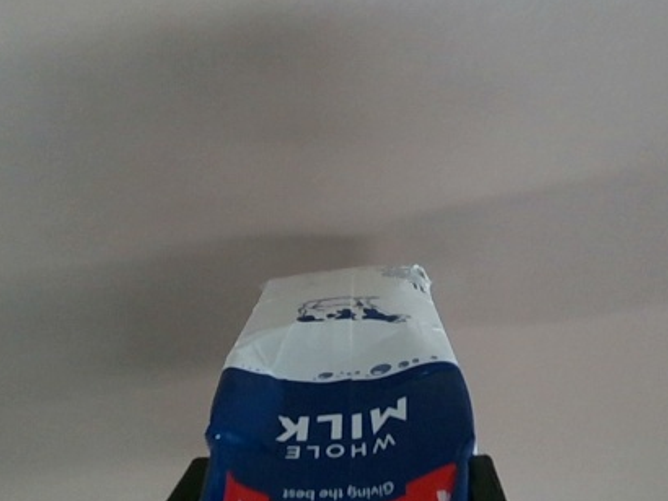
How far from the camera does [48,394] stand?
0.412m

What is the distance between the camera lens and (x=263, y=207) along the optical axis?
1.171 feet

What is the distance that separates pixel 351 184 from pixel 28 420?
26.2 centimetres

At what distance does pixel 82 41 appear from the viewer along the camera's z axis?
12.81 inches

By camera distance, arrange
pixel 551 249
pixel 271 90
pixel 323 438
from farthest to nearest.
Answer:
pixel 551 249 → pixel 271 90 → pixel 323 438

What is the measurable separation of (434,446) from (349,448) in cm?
1.9

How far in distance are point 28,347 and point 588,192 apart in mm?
347

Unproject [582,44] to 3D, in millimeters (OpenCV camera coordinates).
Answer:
(128, -107, 316)

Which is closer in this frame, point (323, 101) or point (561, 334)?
point (323, 101)

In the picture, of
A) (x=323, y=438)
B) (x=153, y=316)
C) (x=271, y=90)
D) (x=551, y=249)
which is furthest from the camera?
(x=153, y=316)

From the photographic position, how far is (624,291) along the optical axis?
371 mm

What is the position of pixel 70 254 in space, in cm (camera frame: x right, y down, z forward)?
(-15.0, 0.2, 37.2)

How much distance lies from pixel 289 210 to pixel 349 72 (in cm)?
8.3

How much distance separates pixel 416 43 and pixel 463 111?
0.143 ft

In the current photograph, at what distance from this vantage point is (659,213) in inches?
13.79

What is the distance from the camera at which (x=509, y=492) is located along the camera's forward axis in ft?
1.428

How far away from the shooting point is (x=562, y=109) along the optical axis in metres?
0.329

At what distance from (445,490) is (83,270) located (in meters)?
0.298

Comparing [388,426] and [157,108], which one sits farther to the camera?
[157,108]

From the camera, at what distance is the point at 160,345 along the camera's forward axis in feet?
1.296

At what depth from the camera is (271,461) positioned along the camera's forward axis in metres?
0.142

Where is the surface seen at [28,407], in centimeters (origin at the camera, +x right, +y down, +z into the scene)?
(-19.4, 10.1, 41.6)

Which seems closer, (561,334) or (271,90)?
(271,90)
